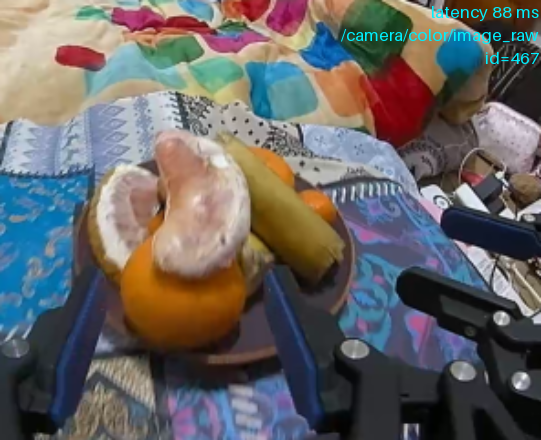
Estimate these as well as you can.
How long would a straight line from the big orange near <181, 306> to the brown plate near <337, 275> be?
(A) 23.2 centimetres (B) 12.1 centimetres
B
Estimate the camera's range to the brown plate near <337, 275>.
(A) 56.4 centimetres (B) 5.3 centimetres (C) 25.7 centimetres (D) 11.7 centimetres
C
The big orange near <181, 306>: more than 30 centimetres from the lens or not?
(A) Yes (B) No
B
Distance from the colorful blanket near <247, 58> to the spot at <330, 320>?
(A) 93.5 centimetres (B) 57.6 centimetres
B
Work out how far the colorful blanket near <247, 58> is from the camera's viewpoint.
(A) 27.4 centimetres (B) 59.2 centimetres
B
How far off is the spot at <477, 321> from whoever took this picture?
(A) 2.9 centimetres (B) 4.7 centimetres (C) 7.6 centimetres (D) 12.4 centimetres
D
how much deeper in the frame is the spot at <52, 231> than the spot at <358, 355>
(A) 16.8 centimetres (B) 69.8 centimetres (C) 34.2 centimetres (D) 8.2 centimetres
A
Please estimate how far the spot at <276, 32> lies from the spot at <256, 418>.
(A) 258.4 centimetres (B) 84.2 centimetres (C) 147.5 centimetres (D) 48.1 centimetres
B
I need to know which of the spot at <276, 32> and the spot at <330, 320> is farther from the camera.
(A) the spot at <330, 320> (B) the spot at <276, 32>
B
